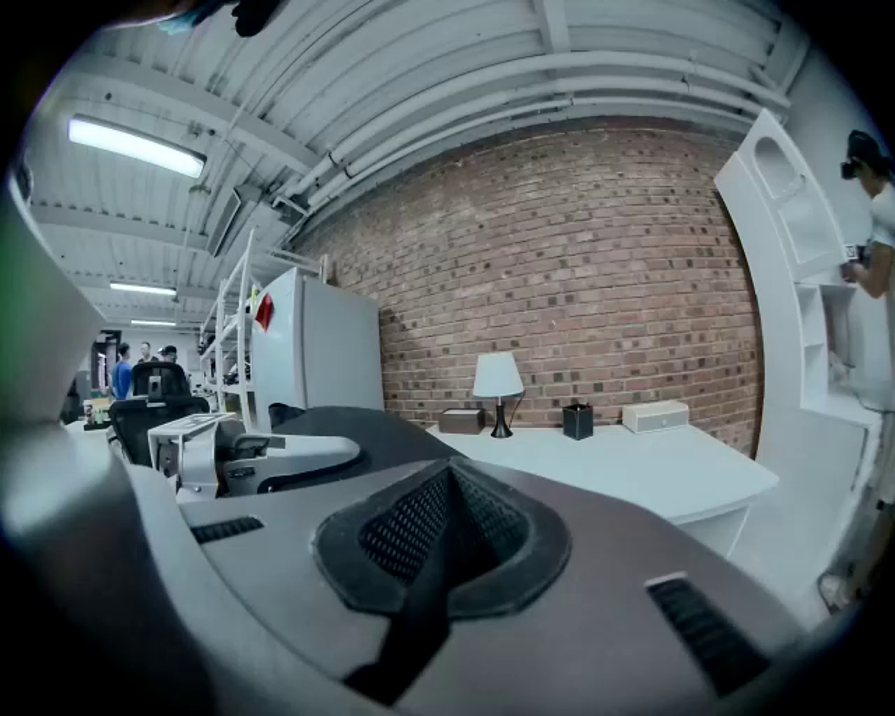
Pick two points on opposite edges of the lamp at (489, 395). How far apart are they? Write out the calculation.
Real size ≈ 15.7 cm
Edge pixels: (474, 395), (513, 395)
Apparent size = 513 − 474 = 39 px
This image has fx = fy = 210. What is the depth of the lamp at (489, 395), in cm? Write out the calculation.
Depth = focal length × real size / apparent size = 210 × 15.7 / 39 = 84.5 cm
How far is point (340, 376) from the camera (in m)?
0.968
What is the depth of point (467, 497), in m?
0.083
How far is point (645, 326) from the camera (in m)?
0.740
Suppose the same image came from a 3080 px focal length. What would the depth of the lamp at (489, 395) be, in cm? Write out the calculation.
Depth = focal length × real size / apparent size = 3080 × 15.7 / 39 = 1239.9 cm
